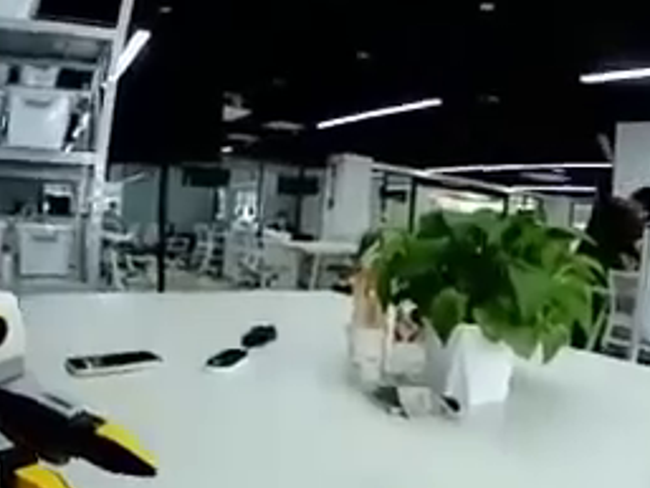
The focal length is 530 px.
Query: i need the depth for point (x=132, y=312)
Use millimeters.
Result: 1401 millimeters
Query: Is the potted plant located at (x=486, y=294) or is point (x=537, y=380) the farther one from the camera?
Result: Point (x=537, y=380)
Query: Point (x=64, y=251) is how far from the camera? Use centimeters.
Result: 228.2 centimeters
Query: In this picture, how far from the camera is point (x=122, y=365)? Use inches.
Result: 33.4 inches
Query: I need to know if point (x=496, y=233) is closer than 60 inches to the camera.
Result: Yes
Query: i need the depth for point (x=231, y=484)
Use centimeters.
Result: 48.6 centimeters
